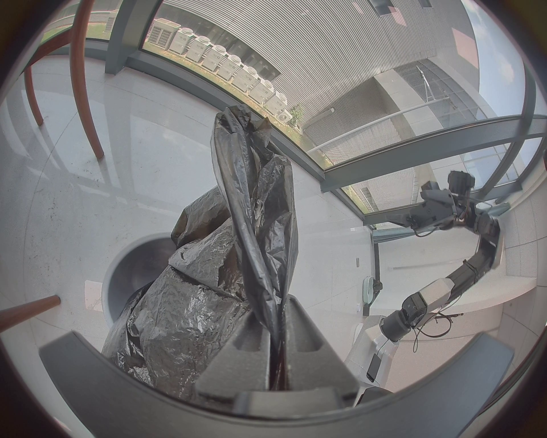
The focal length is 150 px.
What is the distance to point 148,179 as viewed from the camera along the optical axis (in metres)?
0.354

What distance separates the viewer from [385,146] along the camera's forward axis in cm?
79.7

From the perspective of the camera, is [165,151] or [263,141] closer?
[263,141]

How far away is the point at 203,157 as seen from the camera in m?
0.495

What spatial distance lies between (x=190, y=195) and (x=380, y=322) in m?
0.718

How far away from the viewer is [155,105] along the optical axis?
14.23 inches

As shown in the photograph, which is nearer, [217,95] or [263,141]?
[263,141]

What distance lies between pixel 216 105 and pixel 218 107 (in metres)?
0.014

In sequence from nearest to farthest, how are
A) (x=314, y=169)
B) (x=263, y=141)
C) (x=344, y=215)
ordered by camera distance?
(x=263, y=141) < (x=314, y=169) < (x=344, y=215)

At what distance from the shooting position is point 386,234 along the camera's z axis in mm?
2295

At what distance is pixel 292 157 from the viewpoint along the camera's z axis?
2.904ft

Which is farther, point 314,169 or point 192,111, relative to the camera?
point 314,169

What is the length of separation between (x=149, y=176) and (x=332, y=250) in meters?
1.222

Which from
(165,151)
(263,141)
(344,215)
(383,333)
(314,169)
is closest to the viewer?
(263,141)

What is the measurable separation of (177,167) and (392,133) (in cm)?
119.9

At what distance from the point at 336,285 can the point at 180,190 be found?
128.9cm

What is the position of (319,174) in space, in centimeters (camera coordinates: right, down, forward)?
(34.3, -33.0, 106.1)

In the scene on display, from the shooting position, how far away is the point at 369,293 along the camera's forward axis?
1.794 m

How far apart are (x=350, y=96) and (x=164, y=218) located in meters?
0.963

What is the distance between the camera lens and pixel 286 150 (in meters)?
0.818

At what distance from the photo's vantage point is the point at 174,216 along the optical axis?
0.403 meters

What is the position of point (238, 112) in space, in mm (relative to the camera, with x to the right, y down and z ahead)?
(-31, -93, 111)

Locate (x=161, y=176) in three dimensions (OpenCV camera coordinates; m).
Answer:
(-0.349, -0.132, 0.383)
